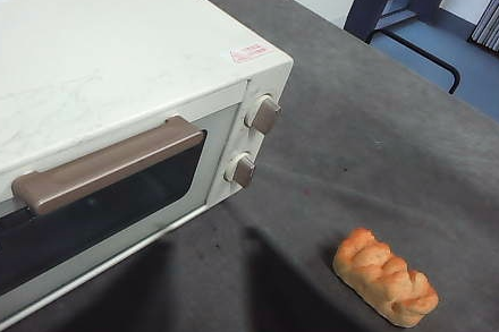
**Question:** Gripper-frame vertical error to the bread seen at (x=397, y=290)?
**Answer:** Down: 10.4 in

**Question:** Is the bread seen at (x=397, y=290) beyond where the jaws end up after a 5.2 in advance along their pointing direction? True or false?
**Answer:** True

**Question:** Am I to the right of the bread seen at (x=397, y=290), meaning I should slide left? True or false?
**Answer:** False

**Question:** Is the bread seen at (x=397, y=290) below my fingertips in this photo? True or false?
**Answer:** True

